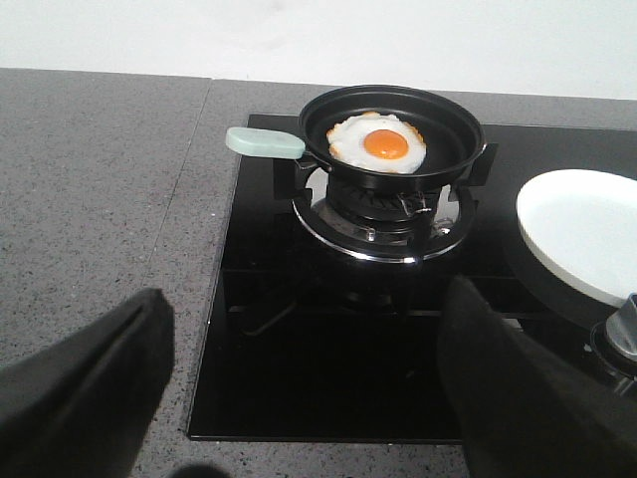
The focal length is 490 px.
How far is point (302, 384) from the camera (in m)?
0.33
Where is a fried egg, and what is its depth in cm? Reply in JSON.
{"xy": [378, 144], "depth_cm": 42.9}
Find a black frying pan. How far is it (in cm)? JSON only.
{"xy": [453, 133], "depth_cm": 46.3}
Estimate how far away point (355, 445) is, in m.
0.31
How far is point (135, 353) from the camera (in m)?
0.09
